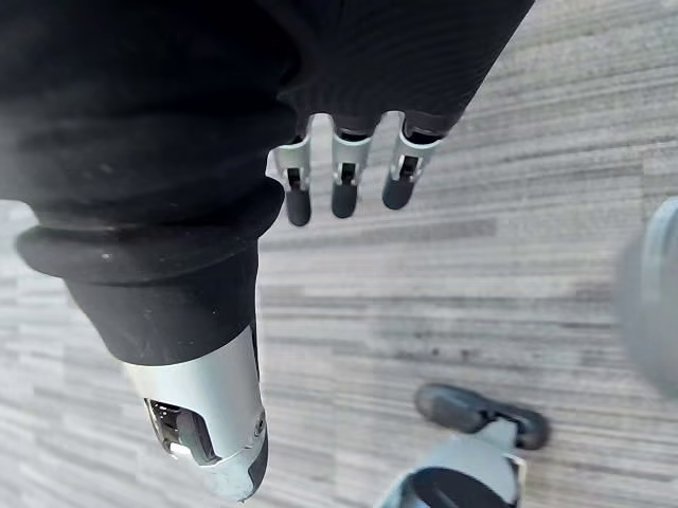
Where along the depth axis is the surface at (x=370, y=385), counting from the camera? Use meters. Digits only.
0.589
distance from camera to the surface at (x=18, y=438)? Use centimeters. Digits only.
111.2
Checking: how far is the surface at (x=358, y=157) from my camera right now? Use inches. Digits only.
6.5
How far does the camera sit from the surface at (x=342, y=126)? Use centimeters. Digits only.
13.3
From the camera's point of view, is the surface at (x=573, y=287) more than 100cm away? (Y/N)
N.
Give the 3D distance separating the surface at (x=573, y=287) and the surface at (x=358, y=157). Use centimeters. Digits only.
46.6
